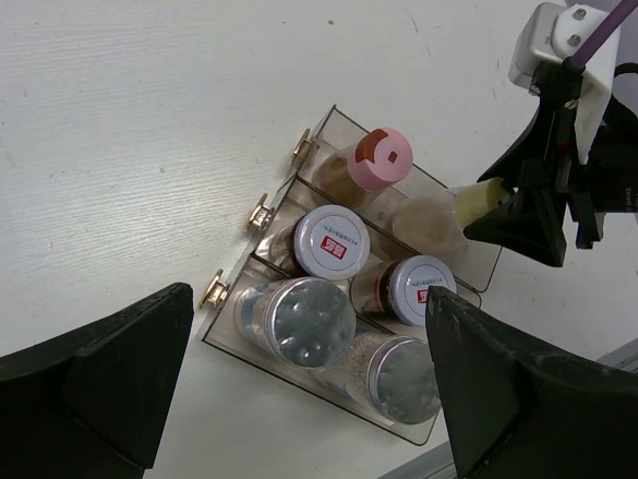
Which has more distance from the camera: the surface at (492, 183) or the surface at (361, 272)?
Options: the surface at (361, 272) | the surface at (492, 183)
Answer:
the surface at (361, 272)
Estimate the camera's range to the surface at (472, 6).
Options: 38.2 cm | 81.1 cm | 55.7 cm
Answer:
55.7 cm
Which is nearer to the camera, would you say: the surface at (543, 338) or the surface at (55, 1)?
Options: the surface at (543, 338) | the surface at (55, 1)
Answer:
the surface at (55, 1)
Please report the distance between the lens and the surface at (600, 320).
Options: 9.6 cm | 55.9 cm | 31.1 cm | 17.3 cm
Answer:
55.9 cm
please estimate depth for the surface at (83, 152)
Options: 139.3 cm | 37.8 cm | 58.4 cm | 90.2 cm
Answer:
37.8 cm
